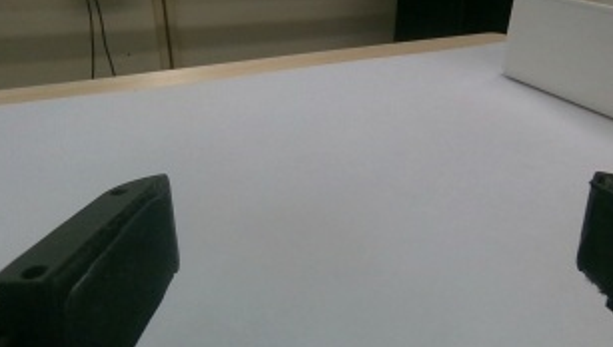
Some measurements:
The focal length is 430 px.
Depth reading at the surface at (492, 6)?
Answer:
1.262m
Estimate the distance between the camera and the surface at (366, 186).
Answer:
0.280m
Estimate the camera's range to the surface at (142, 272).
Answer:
0.082m
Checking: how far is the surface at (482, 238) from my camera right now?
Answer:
0.241m
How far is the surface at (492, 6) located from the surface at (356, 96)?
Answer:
1.095m
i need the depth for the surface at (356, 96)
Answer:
0.398m
